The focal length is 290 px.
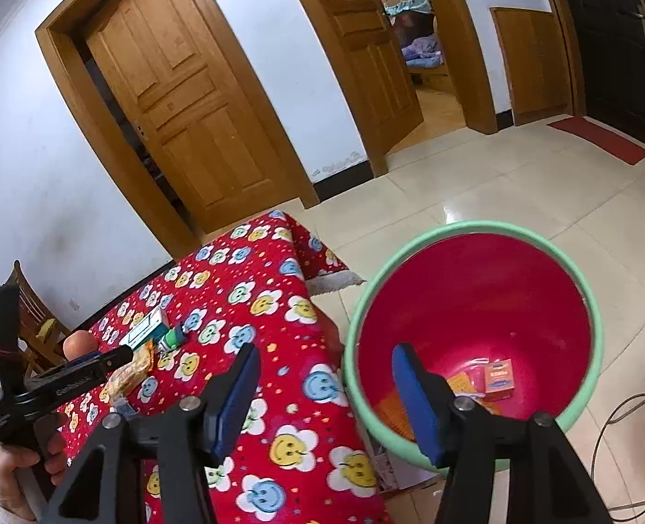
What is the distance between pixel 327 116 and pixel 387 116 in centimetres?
63.5

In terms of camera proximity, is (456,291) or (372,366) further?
(456,291)

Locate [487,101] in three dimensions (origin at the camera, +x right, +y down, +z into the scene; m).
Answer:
(1.069, -1.072, 1.434)

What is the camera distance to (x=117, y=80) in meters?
1.20

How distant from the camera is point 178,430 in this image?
6.0 centimetres

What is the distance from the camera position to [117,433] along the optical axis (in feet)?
0.18

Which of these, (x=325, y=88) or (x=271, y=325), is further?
(x=325, y=88)

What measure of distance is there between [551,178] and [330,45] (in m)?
1.28

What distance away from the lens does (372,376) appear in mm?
275

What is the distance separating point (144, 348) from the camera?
0.999 ft

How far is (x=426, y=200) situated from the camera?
1.28m

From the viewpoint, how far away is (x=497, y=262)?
279 mm

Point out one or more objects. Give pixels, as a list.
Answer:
- cable (642,446)

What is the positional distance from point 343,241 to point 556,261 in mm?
1104

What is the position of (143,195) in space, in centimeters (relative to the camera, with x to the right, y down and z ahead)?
(-105.6, -40.8, 143.1)

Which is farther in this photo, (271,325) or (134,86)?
(134,86)

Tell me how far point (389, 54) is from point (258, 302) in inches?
84.26

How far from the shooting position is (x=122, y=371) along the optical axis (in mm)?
281
